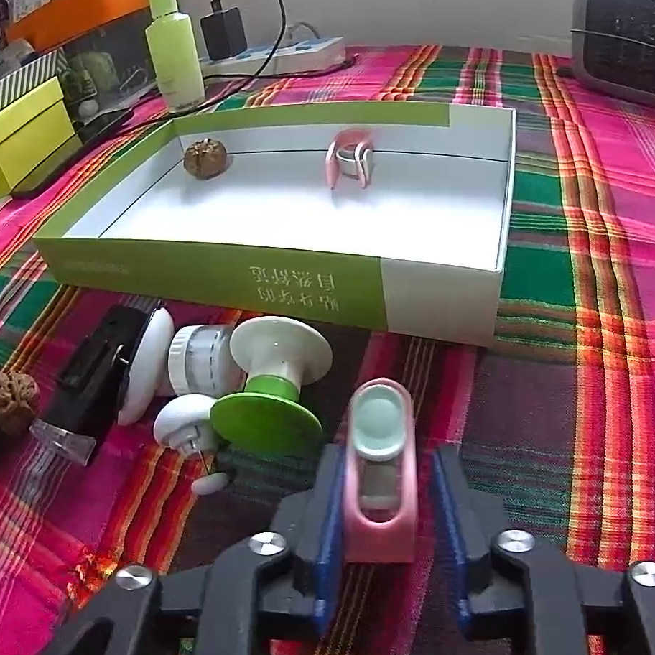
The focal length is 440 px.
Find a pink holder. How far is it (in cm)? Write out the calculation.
Pixel: (378, 518)
Edge pixels: (345, 470), (416, 470)
Span in the image = 416 - 345 = 71 px
Real span ≈ 1.8 cm
Depth = focal length * real span / span in the image = 440 * 1.8 / 71 = 11.2 cm
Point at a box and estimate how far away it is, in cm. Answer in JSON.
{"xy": [393, 240], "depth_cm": 20.0}
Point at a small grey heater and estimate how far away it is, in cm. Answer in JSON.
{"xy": [633, 22], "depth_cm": 27.1}
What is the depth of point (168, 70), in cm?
35.6
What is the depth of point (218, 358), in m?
0.134
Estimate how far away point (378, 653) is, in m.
0.096
